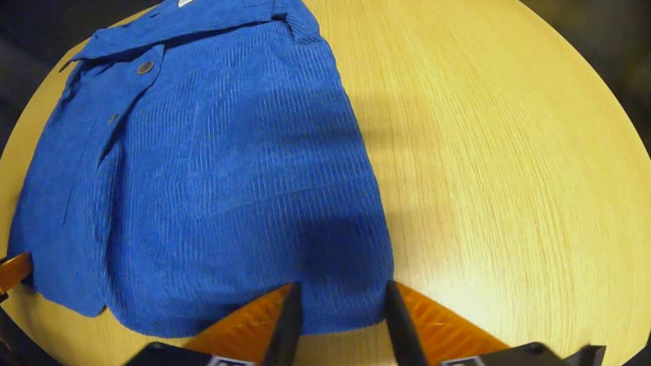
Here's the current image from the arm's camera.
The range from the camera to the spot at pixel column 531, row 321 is 10.9 centimetres.
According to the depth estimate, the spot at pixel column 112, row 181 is 15.8 centimetres from the camera.
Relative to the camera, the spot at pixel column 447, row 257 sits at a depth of 13.5 centimetres.
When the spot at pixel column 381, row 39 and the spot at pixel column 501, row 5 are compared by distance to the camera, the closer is the spot at pixel column 381, row 39.
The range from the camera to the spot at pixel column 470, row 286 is 12.6 centimetres.
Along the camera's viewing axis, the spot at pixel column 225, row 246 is 14.5 centimetres out.
